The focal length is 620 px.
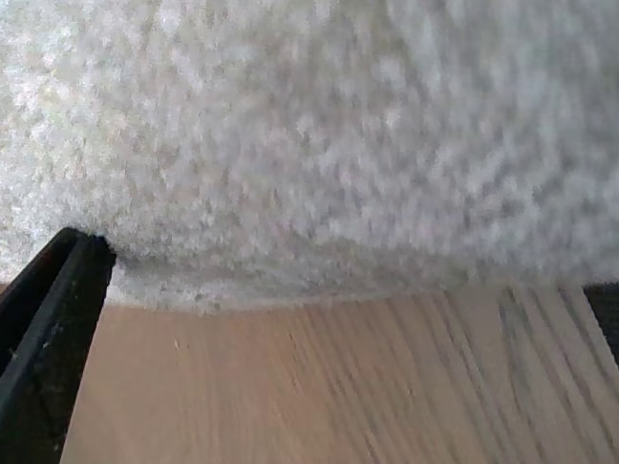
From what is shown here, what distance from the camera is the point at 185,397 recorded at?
0.272 meters

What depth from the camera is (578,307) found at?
0.127m

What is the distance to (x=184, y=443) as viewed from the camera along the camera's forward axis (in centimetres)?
27.5

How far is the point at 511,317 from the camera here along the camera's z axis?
138mm

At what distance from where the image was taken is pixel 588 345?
0.413 feet

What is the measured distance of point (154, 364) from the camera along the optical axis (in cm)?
29.2

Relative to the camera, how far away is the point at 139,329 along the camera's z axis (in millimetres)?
302

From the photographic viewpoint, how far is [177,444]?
282 millimetres

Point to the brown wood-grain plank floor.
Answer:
(354, 443)
